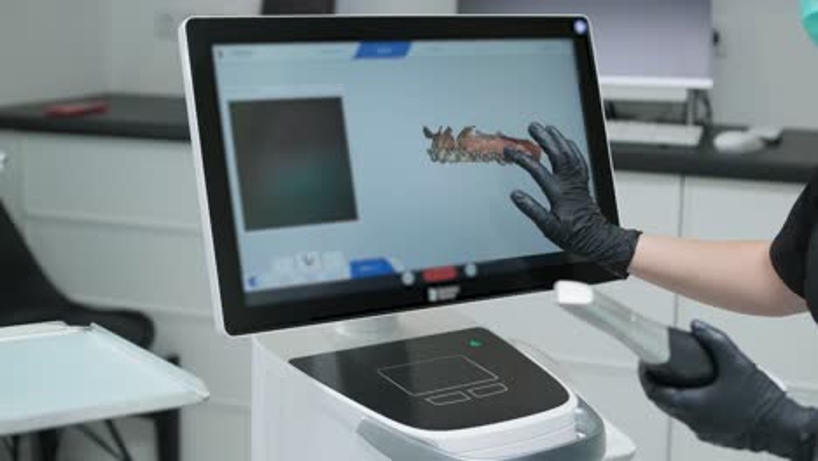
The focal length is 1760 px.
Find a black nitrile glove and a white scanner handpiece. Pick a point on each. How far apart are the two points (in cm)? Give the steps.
Black nitrile glove: at (572, 205), depth ~ 225.0 cm
White scanner handpiece: at (616, 320), depth ~ 174.7 cm
Offset across the image ~ 12.2 cm
Depth offset = 225.0 - 174.7 = 50.3 cm
Distance = sqrt(offset across the image**2 + depth offset**2) = sqrt(12.2**2 + 50.3**2) = 51.8 cm
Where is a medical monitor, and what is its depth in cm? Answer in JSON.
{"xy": [380, 159], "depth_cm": 209.9}
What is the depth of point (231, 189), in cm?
200.2
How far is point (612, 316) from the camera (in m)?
1.75
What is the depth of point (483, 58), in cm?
220.3
